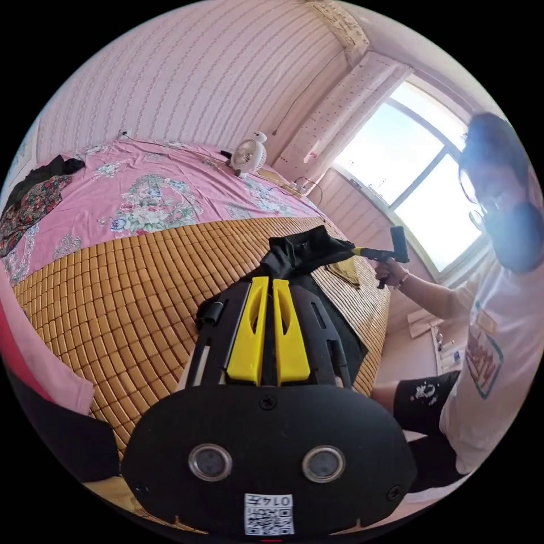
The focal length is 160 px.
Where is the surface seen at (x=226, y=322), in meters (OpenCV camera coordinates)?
(-0.025, 0.024, 0.081)

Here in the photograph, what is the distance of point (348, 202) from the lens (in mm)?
1478

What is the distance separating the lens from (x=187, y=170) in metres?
0.609

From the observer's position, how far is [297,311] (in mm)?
91

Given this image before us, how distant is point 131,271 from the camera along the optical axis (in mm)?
260

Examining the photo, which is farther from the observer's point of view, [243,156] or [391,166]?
[391,166]

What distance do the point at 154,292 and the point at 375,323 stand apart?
0.852 m

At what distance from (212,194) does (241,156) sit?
1.411 ft

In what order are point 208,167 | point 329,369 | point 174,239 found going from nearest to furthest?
point 329,369, point 174,239, point 208,167

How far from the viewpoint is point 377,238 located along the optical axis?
4.645 feet

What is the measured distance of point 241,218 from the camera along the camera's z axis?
58.6 centimetres

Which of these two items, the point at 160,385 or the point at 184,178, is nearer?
the point at 160,385

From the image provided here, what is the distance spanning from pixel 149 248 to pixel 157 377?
11.48 inches

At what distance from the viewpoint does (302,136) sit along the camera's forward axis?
4.427 feet

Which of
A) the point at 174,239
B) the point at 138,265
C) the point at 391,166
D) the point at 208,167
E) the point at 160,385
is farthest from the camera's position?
the point at 391,166

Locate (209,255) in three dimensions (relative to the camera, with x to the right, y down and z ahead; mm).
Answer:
(-175, -58, 404)

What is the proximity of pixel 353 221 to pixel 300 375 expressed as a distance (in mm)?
1789

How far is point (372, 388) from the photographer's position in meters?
0.428

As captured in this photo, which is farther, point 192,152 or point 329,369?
point 192,152

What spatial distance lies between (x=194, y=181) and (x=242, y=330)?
2.505 feet

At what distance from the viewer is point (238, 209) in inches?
23.97

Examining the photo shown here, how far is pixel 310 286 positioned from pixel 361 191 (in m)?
1.454

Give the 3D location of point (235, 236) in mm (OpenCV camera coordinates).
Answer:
(-128, -133, 499)
